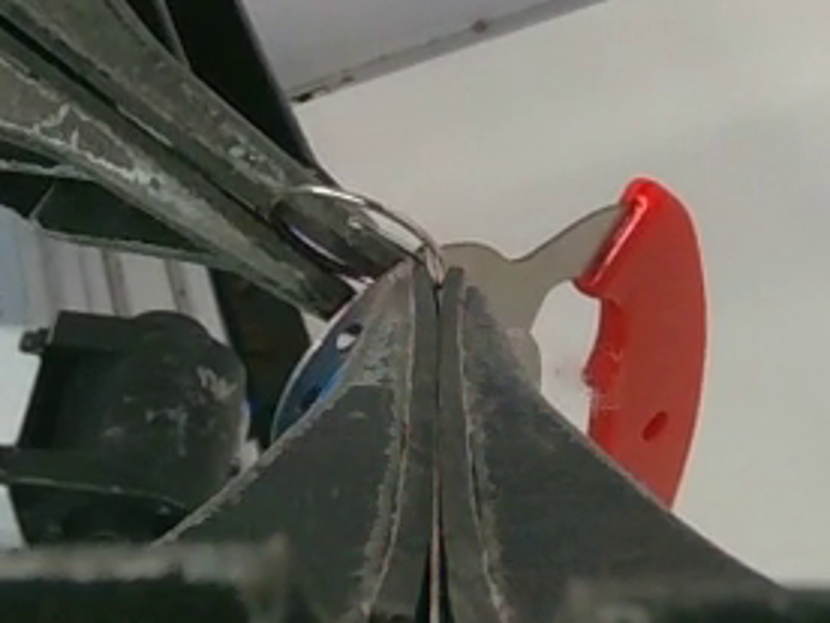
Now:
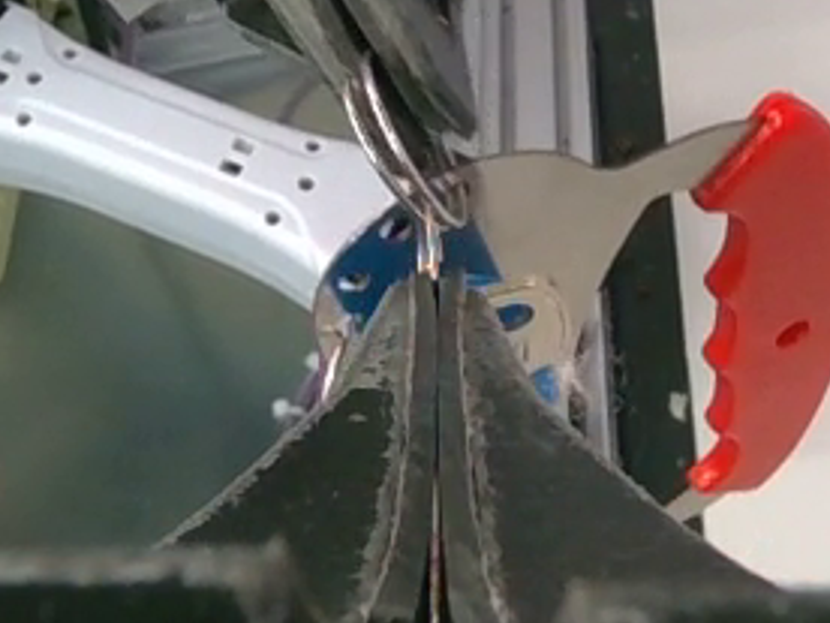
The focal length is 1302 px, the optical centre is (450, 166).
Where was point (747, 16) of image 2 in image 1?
[349, 135]
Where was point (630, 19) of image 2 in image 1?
hidden
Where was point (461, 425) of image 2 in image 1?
on the gripper
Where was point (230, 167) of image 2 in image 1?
out of view
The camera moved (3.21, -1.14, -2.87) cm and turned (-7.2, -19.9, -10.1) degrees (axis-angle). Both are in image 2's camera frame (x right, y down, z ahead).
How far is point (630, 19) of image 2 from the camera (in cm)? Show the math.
Same point in image 1: hidden, so can't triangulate
Estimated depth: about 72.1 cm
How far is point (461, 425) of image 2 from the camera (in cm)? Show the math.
Same point in image 1: it moves with the camera, so can't triangulate
Estimated depth: about 10.0 cm
